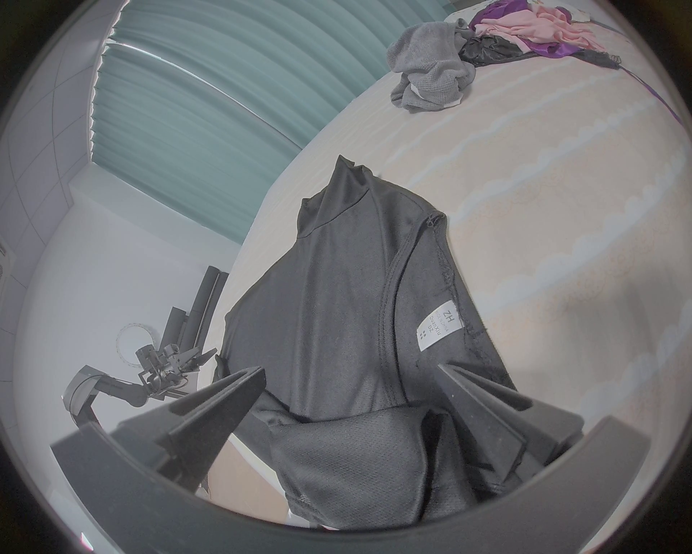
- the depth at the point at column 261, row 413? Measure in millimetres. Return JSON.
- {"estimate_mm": 174}
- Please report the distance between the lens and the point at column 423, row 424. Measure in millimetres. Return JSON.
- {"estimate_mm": 79}
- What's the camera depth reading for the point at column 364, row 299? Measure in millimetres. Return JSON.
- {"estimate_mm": 164}
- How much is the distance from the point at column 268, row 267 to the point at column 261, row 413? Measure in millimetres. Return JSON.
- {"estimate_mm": 310}
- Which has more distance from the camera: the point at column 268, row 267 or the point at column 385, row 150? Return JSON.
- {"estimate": "point at column 268, row 267"}
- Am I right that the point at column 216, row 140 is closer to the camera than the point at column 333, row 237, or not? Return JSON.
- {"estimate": false}
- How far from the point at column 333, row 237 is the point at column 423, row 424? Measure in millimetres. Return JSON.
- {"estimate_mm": 216}
